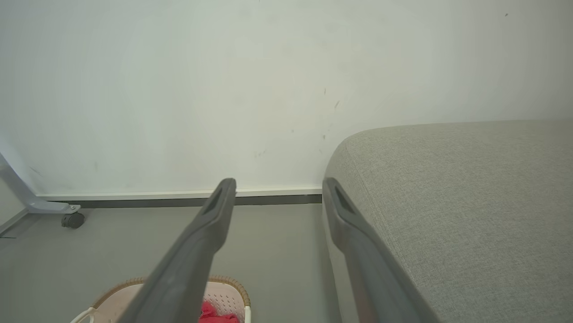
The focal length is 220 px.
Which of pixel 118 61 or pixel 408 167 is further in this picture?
pixel 118 61

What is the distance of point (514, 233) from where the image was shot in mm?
215

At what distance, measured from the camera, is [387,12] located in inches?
18.77

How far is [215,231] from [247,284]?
0.54m

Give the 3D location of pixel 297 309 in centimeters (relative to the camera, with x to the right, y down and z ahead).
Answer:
(2.1, 30.9, 50.4)

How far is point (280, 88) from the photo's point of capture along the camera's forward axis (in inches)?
22.67

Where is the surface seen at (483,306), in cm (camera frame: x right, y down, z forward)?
(16.6, 11.0, 17.6)

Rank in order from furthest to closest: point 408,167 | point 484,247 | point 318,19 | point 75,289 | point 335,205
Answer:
point 75,289 > point 318,19 > point 408,167 > point 484,247 > point 335,205

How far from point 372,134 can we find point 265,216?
449 millimetres

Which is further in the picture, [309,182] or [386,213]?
[309,182]

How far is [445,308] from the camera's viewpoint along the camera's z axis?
188mm

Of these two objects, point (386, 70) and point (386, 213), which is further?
point (386, 70)

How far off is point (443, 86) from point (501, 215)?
1.511ft

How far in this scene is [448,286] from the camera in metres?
0.20

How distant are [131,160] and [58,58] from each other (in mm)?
326

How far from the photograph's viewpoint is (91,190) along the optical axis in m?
0.78

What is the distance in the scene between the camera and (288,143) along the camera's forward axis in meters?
0.66

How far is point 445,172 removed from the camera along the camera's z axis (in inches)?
12.19

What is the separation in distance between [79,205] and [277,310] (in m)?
0.79

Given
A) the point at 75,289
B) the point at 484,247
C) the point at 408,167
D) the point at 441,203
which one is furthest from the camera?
the point at 75,289

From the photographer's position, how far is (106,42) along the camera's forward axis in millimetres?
520

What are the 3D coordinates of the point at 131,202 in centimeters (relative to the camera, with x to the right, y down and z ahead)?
(-58.6, 9.5, 79.6)

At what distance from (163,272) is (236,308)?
0.45 metres
